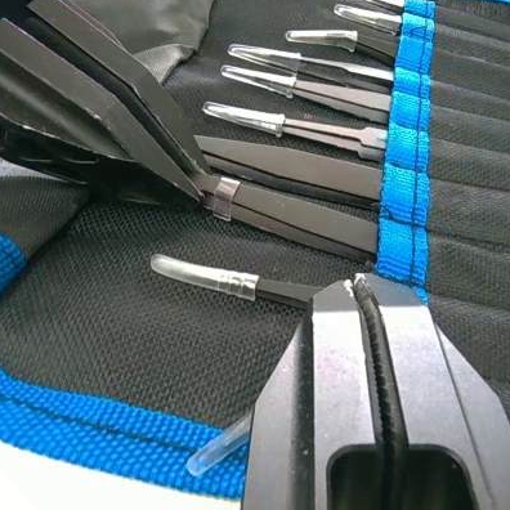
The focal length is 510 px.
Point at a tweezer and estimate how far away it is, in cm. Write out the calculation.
Position in the image: (367, 141)
Edge pixels: (207, 102), (386, 147)
Apparent size = √((386 − 207)² + (147 − 102)²) = 185 px
Actual size ≈ 5.9 cm
Distance from the camera = focal length × actual size / apparent size = 510 × 5.9 / 185 = 16.3 cm
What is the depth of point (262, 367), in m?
0.11
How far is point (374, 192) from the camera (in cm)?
14.0
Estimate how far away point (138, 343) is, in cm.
10.6
